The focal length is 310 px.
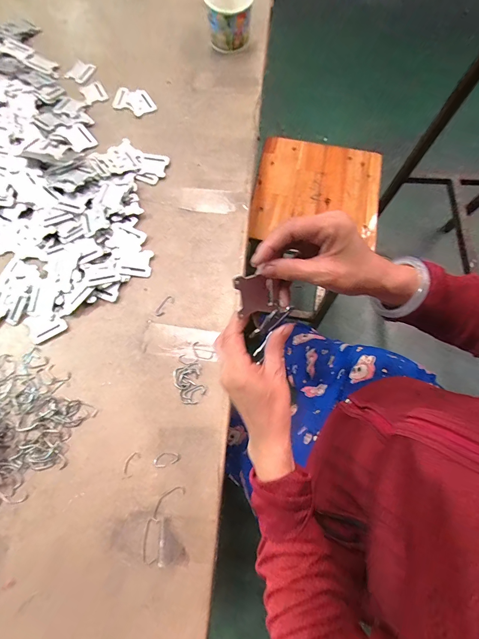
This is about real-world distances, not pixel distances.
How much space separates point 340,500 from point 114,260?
45.6cm

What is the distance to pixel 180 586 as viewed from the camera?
377mm

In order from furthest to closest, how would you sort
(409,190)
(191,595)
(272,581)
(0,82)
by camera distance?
1. (409,190)
2. (0,82)
3. (191,595)
4. (272,581)

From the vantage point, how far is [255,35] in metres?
0.617

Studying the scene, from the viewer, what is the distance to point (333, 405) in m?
0.515

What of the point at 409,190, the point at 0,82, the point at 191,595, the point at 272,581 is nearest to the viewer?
the point at 272,581

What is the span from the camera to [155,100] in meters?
0.590

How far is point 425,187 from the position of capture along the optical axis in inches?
48.30

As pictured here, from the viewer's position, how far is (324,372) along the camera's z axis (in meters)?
0.633

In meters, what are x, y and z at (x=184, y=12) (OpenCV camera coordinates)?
(-0.111, -0.626, 0.636)

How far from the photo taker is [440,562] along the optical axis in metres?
0.184

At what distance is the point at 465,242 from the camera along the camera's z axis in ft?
3.474

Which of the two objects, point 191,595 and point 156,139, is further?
point 156,139

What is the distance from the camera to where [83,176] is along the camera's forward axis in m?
0.519

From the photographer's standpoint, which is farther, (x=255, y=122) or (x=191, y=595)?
(x=255, y=122)

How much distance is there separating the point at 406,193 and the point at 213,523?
139.4cm

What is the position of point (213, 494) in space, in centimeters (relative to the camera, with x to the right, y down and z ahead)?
(-3.5, 23.0, 40.9)

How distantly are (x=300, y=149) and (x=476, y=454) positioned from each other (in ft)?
2.417

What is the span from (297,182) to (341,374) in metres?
0.467

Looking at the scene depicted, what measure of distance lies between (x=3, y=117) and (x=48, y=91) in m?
0.100

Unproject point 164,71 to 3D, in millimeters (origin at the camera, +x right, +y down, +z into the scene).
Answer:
(-148, -486, 612)

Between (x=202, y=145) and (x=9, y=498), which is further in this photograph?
(x=202, y=145)

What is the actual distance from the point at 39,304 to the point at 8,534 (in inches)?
11.85
